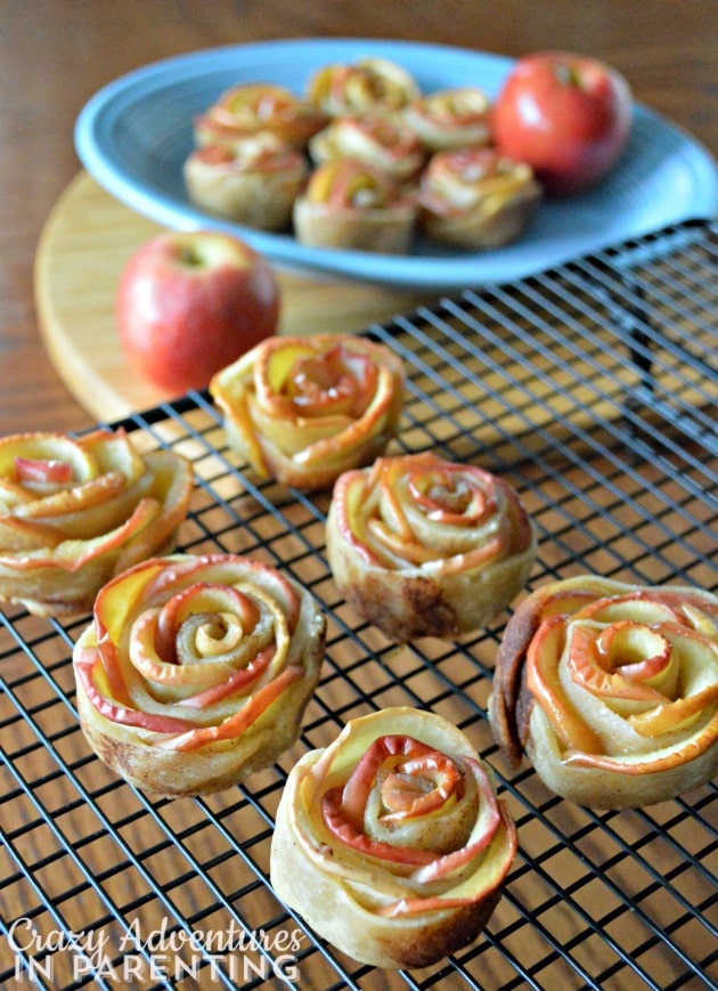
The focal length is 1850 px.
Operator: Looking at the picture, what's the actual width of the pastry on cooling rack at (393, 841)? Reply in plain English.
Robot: To fit around the pastry on cooling rack at (393, 841), the fingers should spread 7.1 centimeters.
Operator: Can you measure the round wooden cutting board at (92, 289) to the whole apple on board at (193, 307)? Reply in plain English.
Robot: The segment joining the round wooden cutting board at (92, 289) and the whole apple on board at (193, 307) has a length of 10.4 centimeters.
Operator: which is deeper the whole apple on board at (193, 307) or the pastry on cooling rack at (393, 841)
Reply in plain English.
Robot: Between the whole apple on board at (193, 307) and the pastry on cooling rack at (393, 841), the object deeper in the scene is the whole apple on board.
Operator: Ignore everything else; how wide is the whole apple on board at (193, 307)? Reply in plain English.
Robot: The whole apple on board at (193, 307) measures 7.1 centimeters across.
